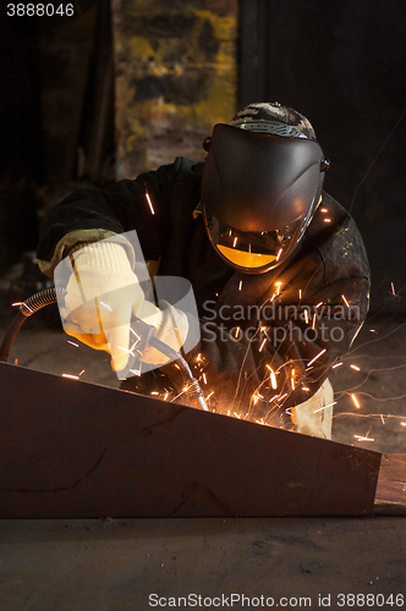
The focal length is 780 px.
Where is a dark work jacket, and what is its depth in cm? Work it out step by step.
Position in the image: (235, 297)
Opposite edges: (76, 192), (340, 356)
Apparent size = sqrt((340 - 76)^2 + (356 - 192)^2) = 311 px
Real size ≈ 61.8 cm
Distance from the camera = focal length * real size / apparent size = 780 * 61.8 / 311 = 155.0 cm
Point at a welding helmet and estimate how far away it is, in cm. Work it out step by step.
Position in the image: (261, 186)
Opposite edges: (246, 273), (275, 104)
Apparent size = sqrt((275 - 246)^2 + (273 - 104)^2) = 171 px
Real size ≈ 30.3 cm
Distance from the camera = focal length * real size / apparent size = 780 * 30.3 / 171 = 138.2 cm
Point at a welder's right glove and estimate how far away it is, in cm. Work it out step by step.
Position in the image: (114, 306)
Opposite edges: (71, 256), (168, 359)
Apparent size = sqrt((168 - 71)^2 + (359 - 256)^2) = 141 px
Real size ≈ 24.7 cm
Distance from the camera = focal length * real size / apparent size = 780 * 24.7 / 141 = 136.6 cm
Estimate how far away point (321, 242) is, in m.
1.566
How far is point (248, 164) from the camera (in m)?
1.346
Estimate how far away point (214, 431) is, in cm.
115.9
